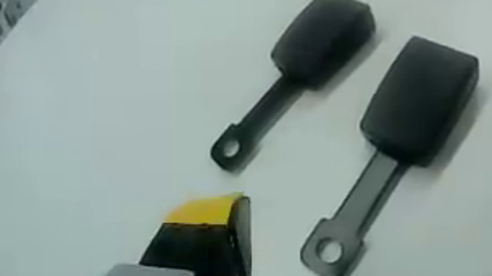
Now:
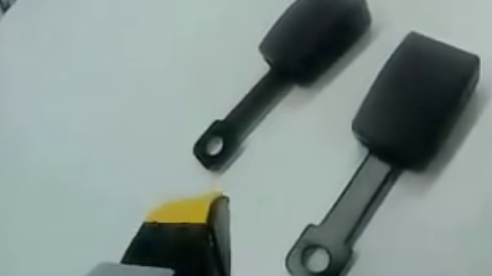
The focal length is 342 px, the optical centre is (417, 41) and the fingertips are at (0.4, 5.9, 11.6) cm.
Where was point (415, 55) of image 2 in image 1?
[417, 58]
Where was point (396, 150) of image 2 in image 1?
[401, 147]
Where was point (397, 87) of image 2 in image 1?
[401, 89]
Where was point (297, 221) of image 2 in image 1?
[310, 216]
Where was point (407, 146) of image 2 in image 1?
[412, 143]
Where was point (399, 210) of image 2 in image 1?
[406, 204]
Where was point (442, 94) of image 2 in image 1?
[444, 94]
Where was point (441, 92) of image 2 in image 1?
[442, 92]
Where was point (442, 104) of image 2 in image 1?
[444, 103]
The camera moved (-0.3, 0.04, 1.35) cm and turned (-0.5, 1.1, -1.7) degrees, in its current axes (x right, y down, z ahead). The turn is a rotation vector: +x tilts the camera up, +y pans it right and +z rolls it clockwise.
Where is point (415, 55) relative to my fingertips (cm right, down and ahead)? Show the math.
In image 1: (417, 58)
Lens distortion: small
Corrected for the turn = (417, 58) rotated by (0.5, -1.1, 1.7) degrees = (410, 55)
Shift in x = 410 − 415 = -5 px, too small to triangulate
Depth ≈ 19.5 cm
Right of the camera = (x − centre x) × depth / focal length = (415 − 417) × 19.5 / 342 = -0.1 cm
Down from the camera = (y − centre y) × depth / focal length = (55 − 41) × 19.5 / 342 = 0.8 cm
From the fingertips = (right, down, depth) − fingertips = (-0.1, 0.8, 19.5) − (0.4, 5.9, 11.6) = (-0.5, -5.1, 7.9) cm
If I closed now, would that point be between the fingertips? no
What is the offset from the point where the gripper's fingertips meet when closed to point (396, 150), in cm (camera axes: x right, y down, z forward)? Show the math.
In image 1: (401, 147)
Lens distortion: small
Corrected for the turn = (401, 147) rotated by (0.5, -1.1, 1.7) degrees = (391, 143)
Shift in y = 143 − 150 = -7 px, too small to triangulate
Depth ≈ 16.8 cm
Right of the camera ≈ -1.1 cm
Down from the camera ≈ 5.6 cm
From the fingertips = (right, down, depth) − fingertips = (-1.1, 5.6, 16.8) − (0.4, 5.9, 11.6) = (-1.5, -0.3, 5.2) cm
If I closed now, would that point be between the fingertips? no
